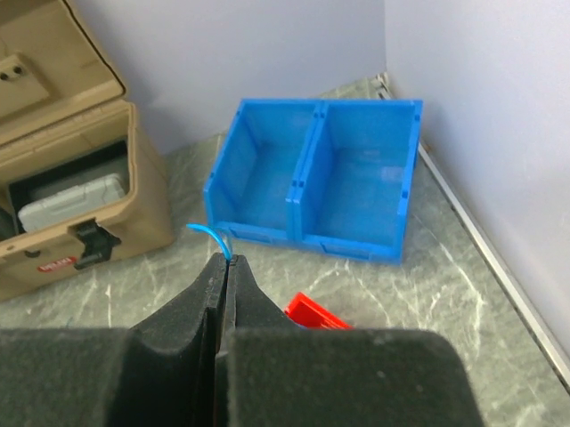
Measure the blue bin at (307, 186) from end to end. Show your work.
Actual size ≈ 30.1 cm
Edges: (220, 156), (410, 183)
Size in the image = √((410 − 220)² + (183 − 156)²) = 192 px
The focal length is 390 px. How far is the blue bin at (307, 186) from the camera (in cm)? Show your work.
Distance from the camera = focal length × actual size / size in the image = 390 × 30.1 / 192 = 61.1 cm
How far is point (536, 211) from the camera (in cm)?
44.7
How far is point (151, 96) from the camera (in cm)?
74.6
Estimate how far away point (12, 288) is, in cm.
73.0
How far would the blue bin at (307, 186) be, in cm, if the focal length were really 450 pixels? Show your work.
Distance from the camera = focal length × actual size / size in the image = 450 × 30.1 / 192 = 70.5 cm
